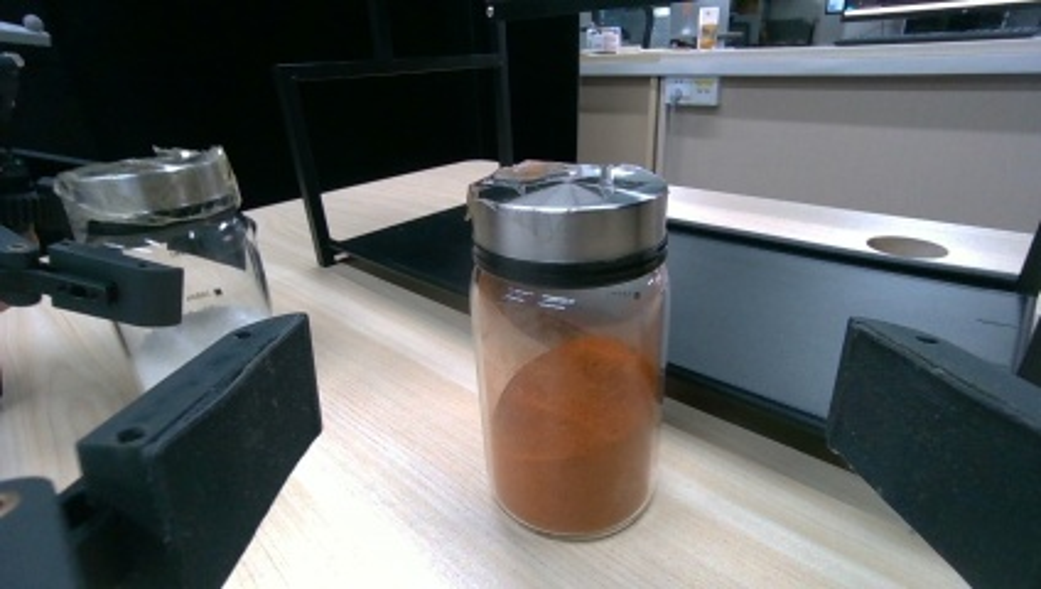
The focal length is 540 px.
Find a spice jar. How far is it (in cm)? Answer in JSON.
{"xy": [568, 288], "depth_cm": 16.0}
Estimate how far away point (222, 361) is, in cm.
7.6
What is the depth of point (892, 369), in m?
0.080
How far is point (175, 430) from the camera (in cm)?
6.1
